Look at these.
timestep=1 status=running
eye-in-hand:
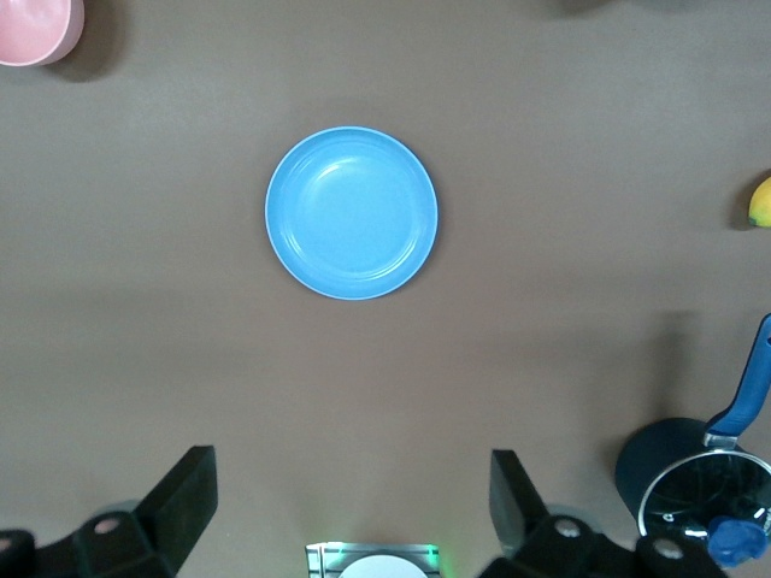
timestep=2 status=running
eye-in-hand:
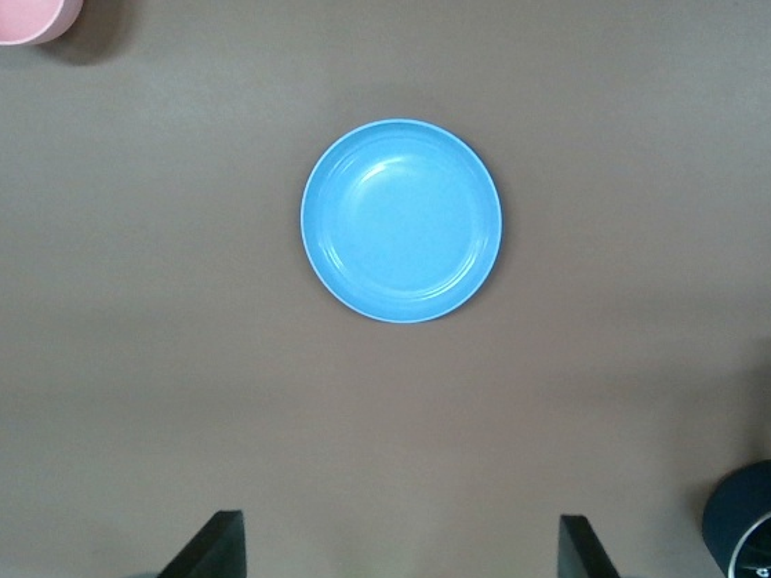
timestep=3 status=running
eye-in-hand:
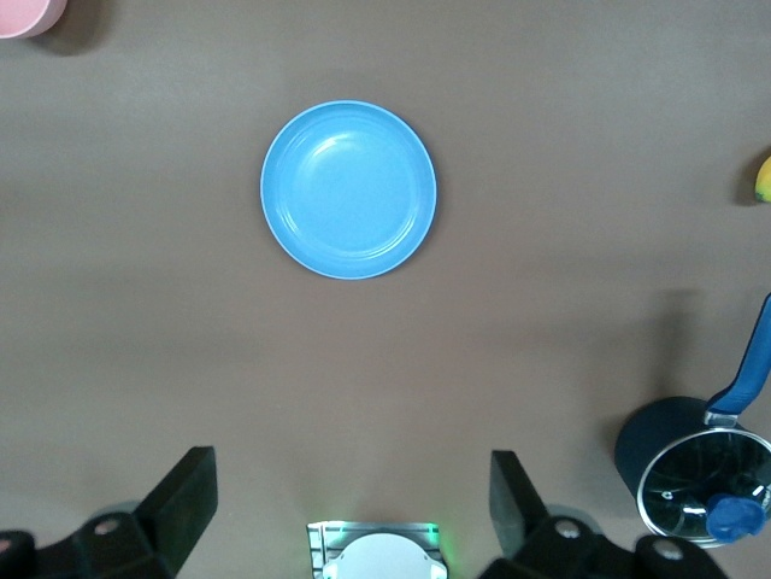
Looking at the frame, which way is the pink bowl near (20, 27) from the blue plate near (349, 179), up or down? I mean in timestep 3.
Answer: Up.
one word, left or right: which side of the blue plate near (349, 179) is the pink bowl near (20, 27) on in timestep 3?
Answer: Left.
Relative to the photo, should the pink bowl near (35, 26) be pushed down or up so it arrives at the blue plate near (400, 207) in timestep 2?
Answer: Down.
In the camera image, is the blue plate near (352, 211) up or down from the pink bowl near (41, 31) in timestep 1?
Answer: Down.
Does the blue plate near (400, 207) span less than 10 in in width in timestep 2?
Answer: Yes.
